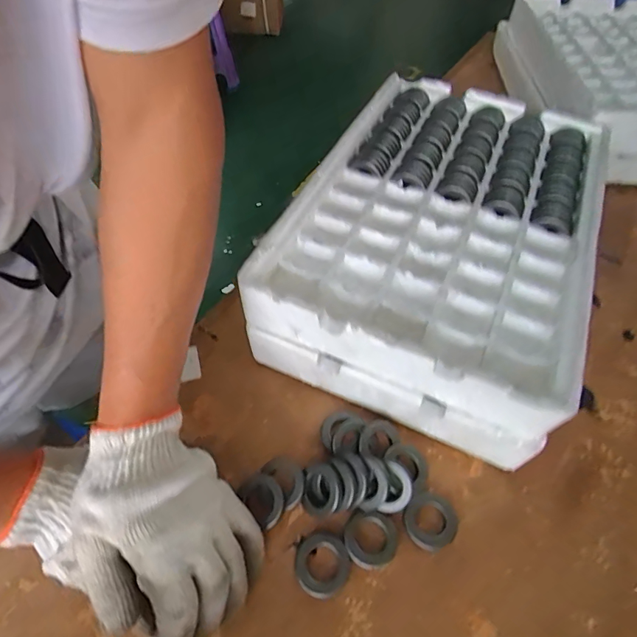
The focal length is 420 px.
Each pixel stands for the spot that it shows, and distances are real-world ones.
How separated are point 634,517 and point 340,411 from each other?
27.3 centimetres

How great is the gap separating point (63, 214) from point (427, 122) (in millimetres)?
462

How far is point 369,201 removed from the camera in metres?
0.457

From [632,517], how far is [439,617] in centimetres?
19.6

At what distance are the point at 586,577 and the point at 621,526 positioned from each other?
0.189 feet

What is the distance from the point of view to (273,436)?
40.8 centimetres

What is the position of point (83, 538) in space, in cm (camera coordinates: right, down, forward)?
(-15.2, 14.2, 27.3)

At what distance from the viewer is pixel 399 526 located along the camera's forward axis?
36.1cm

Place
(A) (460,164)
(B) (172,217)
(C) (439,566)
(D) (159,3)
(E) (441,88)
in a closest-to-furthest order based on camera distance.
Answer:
1. (D) (159,3)
2. (B) (172,217)
3. (C) (439,566)
4. (A) (460,164)
5. (E) (441,88)

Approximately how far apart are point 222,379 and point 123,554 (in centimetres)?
20.0

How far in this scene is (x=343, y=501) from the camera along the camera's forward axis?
1.159 ft

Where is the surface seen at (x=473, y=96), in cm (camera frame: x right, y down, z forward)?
(21.2, -30.3, 57.6)

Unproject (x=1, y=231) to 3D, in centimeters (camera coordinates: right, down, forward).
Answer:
(-21.4, -5.8, 28.6)

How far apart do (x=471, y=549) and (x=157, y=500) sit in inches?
10.27

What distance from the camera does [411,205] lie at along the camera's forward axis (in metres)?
0.460

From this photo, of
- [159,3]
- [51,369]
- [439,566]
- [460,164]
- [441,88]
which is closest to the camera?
[159,3]

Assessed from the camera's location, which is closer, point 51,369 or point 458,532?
point 458,532

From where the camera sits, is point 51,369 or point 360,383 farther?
point 51,369

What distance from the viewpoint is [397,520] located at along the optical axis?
363mm

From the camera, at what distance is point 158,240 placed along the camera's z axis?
26.2 centimetres

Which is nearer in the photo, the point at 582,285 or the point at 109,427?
the point at 109,427

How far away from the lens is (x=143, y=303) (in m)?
0.277

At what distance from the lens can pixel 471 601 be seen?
1.103 ft
